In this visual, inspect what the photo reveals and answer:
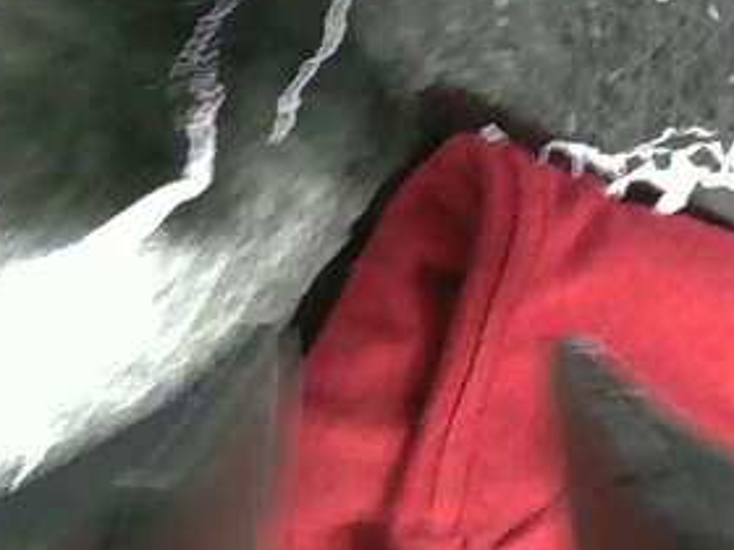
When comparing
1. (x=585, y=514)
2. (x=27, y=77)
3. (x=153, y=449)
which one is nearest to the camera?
(x=153, y=449)

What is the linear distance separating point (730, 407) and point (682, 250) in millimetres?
45

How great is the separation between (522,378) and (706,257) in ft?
0.145

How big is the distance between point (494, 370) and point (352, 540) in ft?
0.152

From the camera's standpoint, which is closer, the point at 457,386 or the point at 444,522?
the point at 457,386

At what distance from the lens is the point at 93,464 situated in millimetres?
95

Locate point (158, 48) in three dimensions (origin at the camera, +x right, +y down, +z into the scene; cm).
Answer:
(-3.0, -3.3, 15.0)

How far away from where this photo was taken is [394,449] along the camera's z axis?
19.3 cm

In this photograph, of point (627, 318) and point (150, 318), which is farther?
point (627, 318)

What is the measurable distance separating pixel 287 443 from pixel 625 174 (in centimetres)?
8.0

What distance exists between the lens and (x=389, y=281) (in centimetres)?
17.8

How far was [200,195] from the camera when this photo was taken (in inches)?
6.44

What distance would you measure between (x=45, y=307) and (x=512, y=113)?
8.3 cm

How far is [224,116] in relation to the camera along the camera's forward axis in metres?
0.158

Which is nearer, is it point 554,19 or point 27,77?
point 27,77

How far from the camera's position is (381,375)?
0.606 ft

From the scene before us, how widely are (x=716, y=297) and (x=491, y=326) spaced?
55 millimetres

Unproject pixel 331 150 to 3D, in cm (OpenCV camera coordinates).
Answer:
(-0.6, -2.0, 16.7)

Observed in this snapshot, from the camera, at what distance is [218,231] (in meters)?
0.168

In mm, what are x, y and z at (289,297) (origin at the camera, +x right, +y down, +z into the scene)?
(-13, 4, 178)

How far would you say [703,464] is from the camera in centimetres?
9.4

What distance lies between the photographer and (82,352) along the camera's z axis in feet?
0.561

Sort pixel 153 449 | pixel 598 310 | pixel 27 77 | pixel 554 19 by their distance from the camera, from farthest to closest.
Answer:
pixel 598 310
pixel 554 19
pixel 27 77
pixel 153 449
